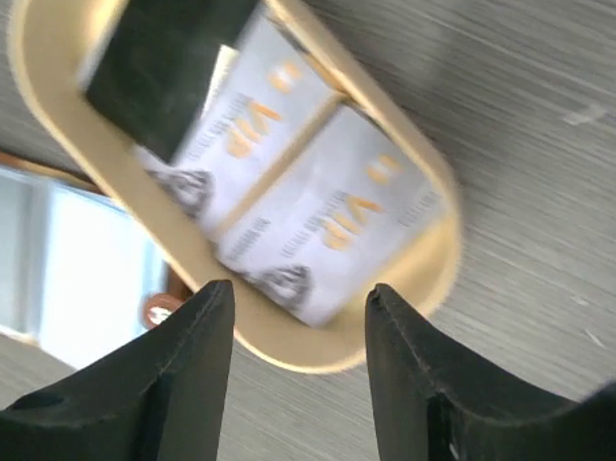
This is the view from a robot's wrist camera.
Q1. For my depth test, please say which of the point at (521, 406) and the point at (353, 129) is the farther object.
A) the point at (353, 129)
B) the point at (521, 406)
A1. A

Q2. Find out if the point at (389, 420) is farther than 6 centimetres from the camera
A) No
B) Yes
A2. B

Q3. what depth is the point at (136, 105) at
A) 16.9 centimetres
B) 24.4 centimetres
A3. B

